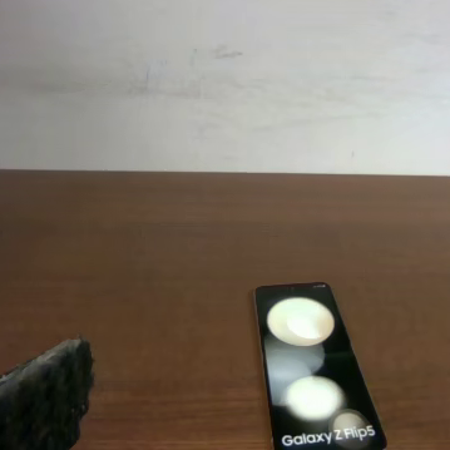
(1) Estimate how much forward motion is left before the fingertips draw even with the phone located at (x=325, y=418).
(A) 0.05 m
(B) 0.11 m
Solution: B
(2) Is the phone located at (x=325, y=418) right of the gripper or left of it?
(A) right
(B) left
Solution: A
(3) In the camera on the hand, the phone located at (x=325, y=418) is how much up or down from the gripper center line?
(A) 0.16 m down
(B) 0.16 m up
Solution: A
